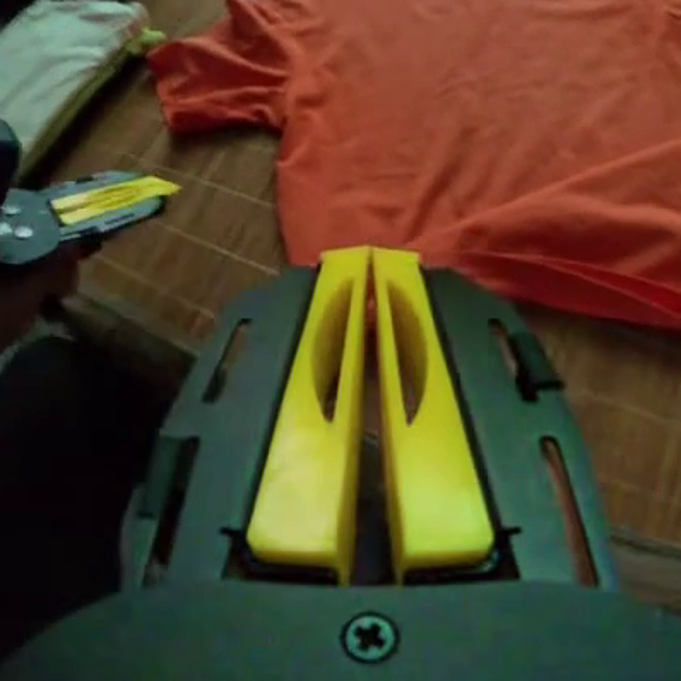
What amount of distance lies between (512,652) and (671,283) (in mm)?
408

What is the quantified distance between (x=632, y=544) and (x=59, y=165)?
28.36 inches

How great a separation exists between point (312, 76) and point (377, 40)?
0.094 meters

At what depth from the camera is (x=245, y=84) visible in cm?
48.5

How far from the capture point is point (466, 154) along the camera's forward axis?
418 millimetres

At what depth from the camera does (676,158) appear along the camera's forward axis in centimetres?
36.3

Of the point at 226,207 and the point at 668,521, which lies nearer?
the point at 668,521

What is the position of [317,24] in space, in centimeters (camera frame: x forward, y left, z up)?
(50.6, 3.5, 38.8)

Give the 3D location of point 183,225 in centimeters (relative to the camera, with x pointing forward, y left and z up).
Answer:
(45.5, 15.9, 11.3)

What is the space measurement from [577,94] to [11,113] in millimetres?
693

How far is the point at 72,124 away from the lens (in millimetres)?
525

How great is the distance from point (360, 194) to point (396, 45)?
21.2 centimetres

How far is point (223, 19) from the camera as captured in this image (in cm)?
53.6

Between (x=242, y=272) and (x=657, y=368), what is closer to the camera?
(x=657, y=368)

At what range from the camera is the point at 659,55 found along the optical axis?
1.337 ft

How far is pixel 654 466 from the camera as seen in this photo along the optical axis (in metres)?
0.319

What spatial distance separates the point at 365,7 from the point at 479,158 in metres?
0.279

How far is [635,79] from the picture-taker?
0.408 m

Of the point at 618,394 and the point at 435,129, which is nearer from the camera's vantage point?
the point at 618,394

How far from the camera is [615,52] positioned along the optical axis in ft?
1.384

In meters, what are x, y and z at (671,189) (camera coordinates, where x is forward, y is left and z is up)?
(0.359, -0.309, 0.133)
